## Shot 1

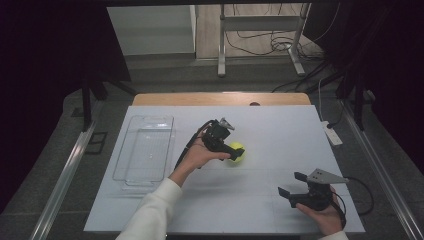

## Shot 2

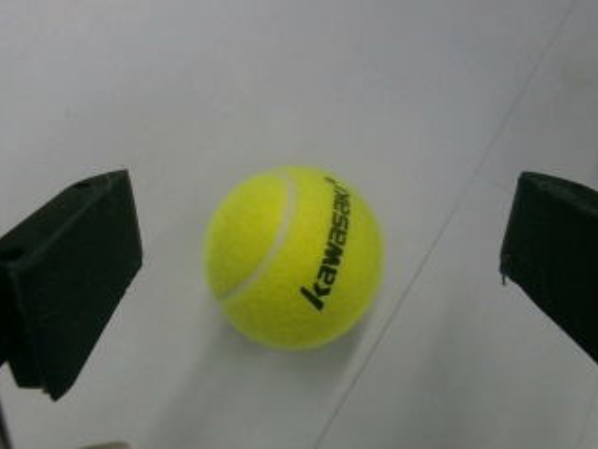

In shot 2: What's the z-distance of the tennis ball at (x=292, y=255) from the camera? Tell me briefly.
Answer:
Approximately 12.2 centimetres.
